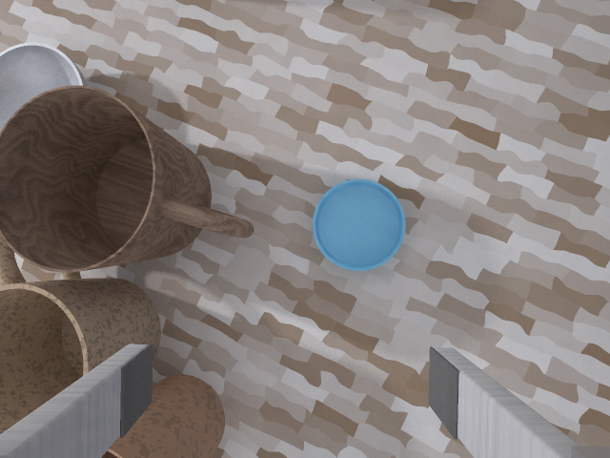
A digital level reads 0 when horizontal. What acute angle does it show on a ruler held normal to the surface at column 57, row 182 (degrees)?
4
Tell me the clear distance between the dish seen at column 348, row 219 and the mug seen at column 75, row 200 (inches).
1.5
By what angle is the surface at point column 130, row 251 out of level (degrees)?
88
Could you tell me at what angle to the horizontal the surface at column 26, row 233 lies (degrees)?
87
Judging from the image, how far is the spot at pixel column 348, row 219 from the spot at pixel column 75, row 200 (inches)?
7.2
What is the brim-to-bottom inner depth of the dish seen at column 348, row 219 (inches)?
0.3
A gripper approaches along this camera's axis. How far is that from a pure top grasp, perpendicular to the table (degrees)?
9
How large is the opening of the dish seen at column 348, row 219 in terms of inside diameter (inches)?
2.2
